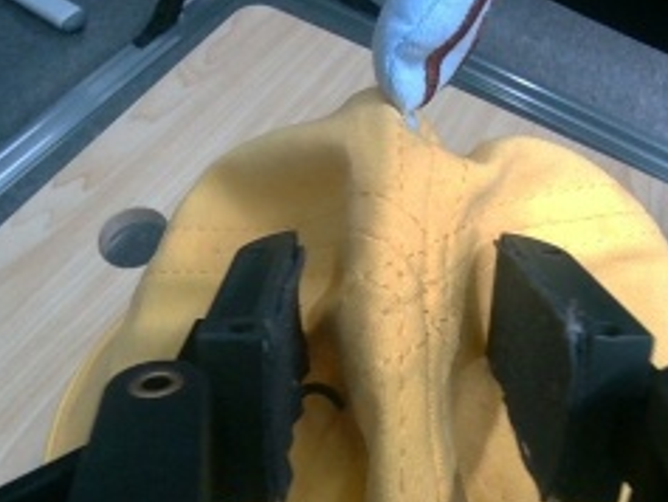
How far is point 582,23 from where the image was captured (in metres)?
1.451

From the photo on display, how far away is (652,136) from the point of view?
48.83 inches

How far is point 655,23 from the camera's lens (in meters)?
1.308

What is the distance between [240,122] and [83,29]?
3.727ft

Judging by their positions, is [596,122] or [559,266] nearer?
[559,266]

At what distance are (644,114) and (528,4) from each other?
405 millimetres

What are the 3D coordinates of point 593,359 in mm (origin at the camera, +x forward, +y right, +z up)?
(74, 32, -13)

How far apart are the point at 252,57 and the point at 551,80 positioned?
1017 millimetres

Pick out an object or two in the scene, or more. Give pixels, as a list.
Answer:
- hat (407, 249)
- pale blue padded ear (435, 12)

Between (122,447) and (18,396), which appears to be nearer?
(122,447)

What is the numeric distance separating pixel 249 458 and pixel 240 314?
1.9 cm

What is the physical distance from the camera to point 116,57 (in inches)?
52.97

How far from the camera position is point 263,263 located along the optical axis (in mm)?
96

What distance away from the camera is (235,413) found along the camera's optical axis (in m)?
0.078

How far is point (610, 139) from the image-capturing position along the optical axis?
4.056 ft

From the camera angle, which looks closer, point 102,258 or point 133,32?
point 102,258

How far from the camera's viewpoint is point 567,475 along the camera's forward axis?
0.079 metres

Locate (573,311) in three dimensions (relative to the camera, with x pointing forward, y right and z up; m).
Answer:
(0.079, 0.031, -0.008)
